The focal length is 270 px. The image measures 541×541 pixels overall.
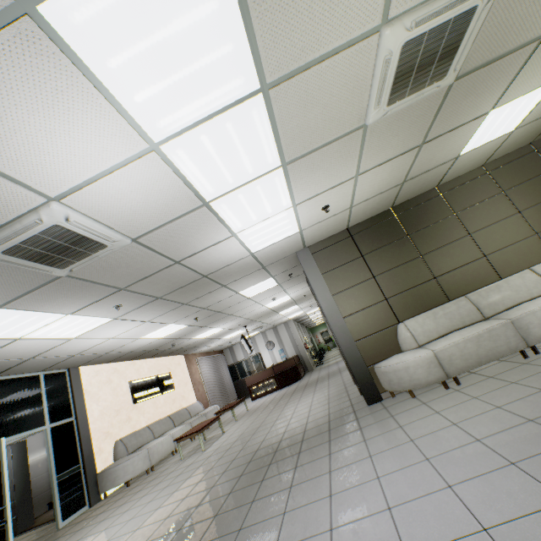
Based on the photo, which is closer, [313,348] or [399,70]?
[399,70]

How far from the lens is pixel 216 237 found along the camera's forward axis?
4.00 m

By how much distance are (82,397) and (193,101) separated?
27.2 feet

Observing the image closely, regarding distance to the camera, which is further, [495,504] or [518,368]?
[518,368]

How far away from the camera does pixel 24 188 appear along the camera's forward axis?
6.97ft

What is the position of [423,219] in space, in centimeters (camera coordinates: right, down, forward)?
(316, -105, 557)

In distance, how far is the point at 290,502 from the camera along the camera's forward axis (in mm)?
2857

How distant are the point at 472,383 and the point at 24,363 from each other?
825cm

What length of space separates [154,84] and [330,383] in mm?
9279

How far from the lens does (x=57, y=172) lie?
2.09 meters

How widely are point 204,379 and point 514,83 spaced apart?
14.4 m

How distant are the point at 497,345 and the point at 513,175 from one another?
3.63m

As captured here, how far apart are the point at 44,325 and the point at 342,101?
5397mm

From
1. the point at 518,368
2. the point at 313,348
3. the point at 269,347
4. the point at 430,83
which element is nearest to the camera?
the point at 430,83

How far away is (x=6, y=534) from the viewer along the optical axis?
4.22 meters

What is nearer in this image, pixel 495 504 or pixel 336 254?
pixel 495 504

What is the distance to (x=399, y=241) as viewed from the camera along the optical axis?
5570mm

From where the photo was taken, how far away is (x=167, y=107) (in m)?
1.98

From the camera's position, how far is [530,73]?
3.35 meters

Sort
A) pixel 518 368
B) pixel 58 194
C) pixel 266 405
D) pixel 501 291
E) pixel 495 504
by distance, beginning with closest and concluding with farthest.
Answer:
pixel 495 504 < pixel 58 194 < pixel 518 368 < pixel 501 291 < pixel 266 405

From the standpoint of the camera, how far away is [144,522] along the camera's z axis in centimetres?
401

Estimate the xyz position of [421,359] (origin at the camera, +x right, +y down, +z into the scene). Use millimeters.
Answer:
(2375, 1404, 4258)

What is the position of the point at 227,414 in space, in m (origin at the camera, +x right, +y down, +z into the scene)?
(-1.99, 6.73, 12.63)
